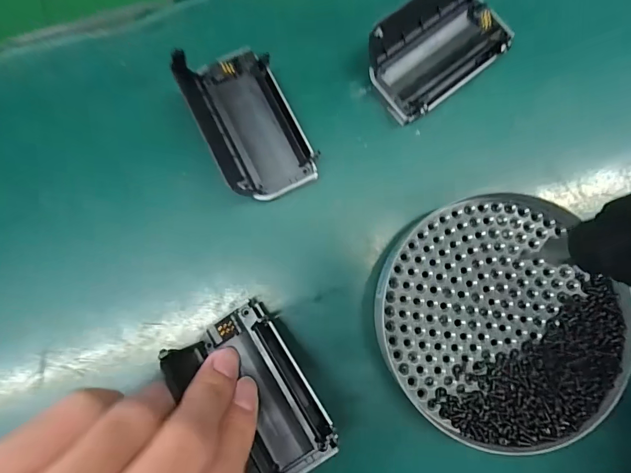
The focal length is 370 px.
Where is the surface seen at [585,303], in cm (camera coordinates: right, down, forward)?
(12.8, 3.2, 17.6)

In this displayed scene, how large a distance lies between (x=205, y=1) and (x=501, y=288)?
212mm

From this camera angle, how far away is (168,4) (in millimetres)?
197

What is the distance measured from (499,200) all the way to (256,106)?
0.129 meters

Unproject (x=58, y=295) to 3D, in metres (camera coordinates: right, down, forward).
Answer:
(-0.327, 0.075, 0.472)

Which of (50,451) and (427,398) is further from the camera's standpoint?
(427,398)

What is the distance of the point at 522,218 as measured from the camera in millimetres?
182

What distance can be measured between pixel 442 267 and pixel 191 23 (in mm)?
187

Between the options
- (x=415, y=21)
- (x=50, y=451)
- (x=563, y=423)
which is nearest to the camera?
(x=50, y=451)

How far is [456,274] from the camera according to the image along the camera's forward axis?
7.03 inches

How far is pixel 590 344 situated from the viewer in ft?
0.561

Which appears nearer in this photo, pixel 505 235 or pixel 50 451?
pixel 50 451

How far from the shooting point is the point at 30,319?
0.442 m

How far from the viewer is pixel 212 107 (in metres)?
0.184

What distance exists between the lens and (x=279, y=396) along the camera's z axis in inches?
6.53

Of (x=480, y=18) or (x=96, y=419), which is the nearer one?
(x=96, y=419)

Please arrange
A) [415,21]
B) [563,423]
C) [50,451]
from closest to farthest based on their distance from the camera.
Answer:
[50,451] → [563,423] → [415,21]

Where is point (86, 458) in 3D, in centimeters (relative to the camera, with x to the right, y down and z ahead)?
(-6.9, 6.6, 11.1)

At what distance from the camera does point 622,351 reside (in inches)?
6.72

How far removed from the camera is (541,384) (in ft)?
0.556

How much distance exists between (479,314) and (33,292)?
0.494 meters

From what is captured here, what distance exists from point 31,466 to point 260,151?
144 mm

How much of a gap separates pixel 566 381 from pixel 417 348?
6.8 cm
